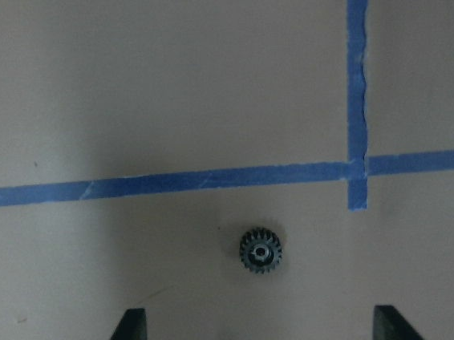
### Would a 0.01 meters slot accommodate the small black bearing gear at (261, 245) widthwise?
nope

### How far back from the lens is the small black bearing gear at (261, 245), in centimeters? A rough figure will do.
19 centimeters

